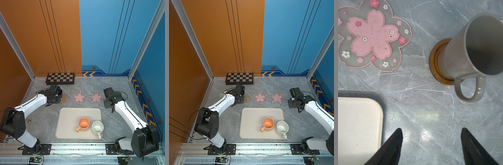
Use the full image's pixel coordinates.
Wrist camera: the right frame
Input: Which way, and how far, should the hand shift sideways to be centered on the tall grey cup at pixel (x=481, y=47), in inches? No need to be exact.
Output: 4 in right
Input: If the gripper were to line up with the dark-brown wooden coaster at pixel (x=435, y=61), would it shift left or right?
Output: right
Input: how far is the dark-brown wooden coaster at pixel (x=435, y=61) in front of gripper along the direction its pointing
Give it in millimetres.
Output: approx. 155 mm
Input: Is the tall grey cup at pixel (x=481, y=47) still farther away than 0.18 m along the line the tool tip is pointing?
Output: no
